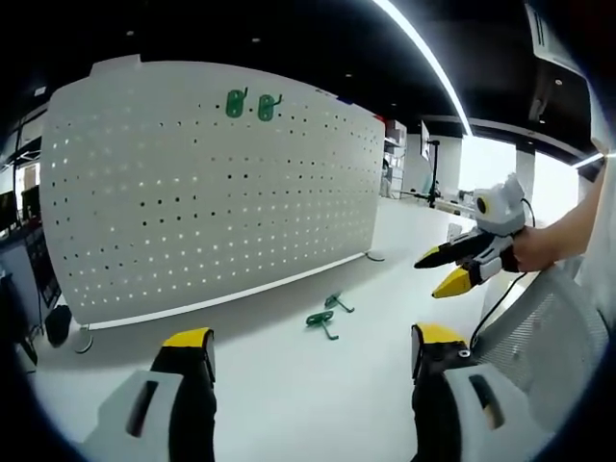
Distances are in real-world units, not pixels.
**Question:** I'm wondering how far the point at (296, 219) is from the point at (295, 131).
**Answer:** 159 mm

**Question:** Say how far the point at (302, 392) is from the point at (423, 259).
**Answer:** 251 mm

**Question:** Hey, which is nearer the camera, the point at (295, 131) or the white table at pixel (288, 385)?
**Answer:** The white table at pixel (288, 385)

**Question:** What distance separates the point at (184, 219) from the camera?
**Answer:** 242 mm

**Question:** Depth reading at the point at (296, 219)?
**Answer:** 373 mm

**Question:** whats closer to the camera the point at (302, 392) or the point at (464, 248)
**Answer:** The point at (302, 392)

